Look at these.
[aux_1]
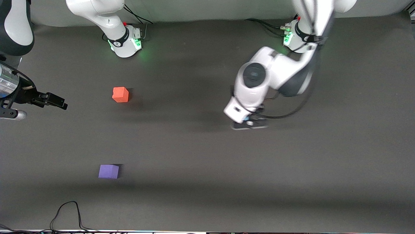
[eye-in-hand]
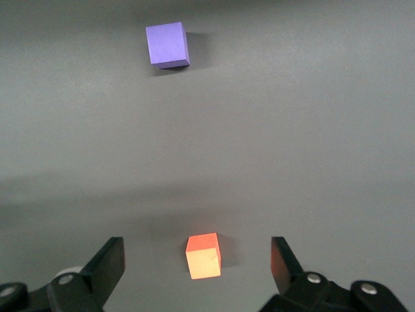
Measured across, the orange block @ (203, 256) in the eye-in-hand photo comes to 6.8 centimetres.
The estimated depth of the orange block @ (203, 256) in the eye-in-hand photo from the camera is 49.4 centimetres.
